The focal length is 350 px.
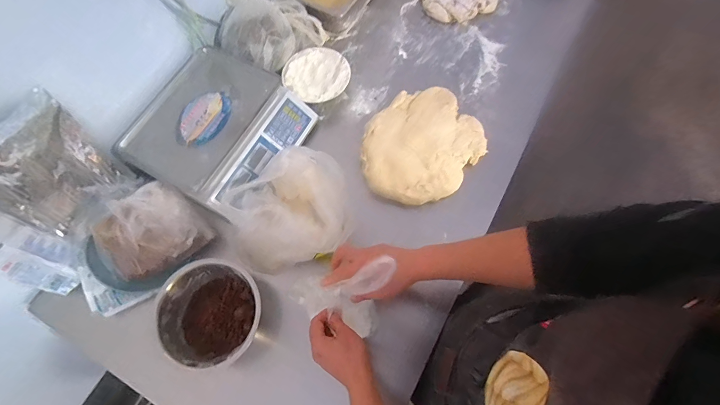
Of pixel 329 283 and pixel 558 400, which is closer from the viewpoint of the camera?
pixel 558 400

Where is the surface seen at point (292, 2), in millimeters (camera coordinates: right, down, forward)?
(-170, -503, 886)

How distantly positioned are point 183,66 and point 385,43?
1.763 ft

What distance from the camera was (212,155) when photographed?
2.526ft

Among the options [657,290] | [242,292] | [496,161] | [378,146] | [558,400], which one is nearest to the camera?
[558,400]

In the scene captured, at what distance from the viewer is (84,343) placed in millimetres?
733

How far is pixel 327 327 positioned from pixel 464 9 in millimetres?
927

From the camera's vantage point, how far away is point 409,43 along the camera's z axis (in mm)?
998

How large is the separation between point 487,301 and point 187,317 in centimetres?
58.9

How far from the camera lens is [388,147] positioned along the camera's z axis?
2.693 ft

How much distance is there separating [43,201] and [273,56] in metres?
0.548

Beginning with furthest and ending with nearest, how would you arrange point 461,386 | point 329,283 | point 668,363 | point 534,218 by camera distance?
point 534,218, point 329,283, point 461,386, point 668,363

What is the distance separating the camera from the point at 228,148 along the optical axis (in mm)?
779

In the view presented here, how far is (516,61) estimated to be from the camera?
1011 mm

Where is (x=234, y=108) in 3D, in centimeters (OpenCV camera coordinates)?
(-28.8, -21.3, 80.2)

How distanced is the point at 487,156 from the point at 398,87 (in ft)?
1.000

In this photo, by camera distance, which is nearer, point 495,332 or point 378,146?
point 495,332

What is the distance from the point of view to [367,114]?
0.912 m

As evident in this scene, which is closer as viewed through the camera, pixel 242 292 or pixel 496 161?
pixel 242 292

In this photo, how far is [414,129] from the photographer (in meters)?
0.825

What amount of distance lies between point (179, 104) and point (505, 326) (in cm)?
83.9

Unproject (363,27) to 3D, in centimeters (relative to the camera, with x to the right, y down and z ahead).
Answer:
(1.1, -50.0, 100.7)

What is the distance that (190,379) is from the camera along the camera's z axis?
73.2 cm
